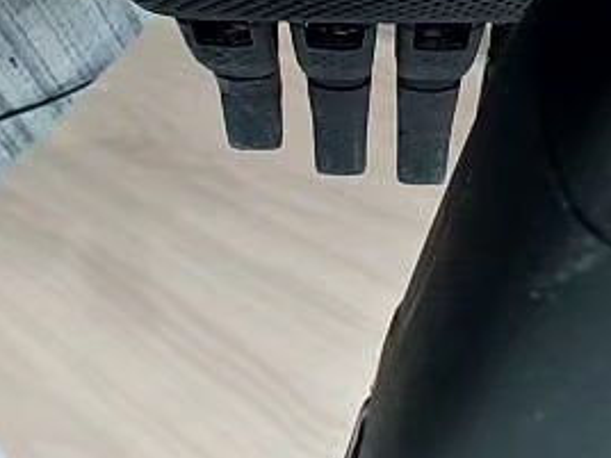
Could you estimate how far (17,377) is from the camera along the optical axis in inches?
21.75

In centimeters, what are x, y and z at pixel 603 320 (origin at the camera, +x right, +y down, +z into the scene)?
(2.7, 0.8, 6.0)

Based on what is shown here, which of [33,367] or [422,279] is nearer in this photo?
[422,279]

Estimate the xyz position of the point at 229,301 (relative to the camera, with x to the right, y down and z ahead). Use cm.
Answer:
(-5.1, 4.9, 49.8)

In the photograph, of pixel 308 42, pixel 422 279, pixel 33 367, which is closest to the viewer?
pixel 422 279

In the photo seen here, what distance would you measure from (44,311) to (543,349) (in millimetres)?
559

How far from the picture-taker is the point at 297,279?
482 mm

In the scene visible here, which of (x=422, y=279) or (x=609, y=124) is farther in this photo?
(x=422, y=279)

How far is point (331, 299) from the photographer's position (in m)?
0.462

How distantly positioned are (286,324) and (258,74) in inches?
12.99

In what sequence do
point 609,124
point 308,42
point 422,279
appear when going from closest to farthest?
1. point 609,124
2. point 422,279
3. point 308,42

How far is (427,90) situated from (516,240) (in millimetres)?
96

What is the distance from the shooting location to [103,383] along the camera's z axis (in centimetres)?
51.3

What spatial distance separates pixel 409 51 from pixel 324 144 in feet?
0.206

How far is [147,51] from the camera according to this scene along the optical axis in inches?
27.41

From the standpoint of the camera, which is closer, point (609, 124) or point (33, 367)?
point (609, 124)

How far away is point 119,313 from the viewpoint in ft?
1.768

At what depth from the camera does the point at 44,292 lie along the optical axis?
0.585 meters

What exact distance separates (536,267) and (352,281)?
1.316ft

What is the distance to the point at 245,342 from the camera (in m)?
0.476

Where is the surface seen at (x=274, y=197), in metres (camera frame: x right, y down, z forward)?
(-0.022, -0.025, 0.528)

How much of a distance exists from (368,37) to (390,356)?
7.7 centimetres

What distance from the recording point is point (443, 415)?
0.074 metres
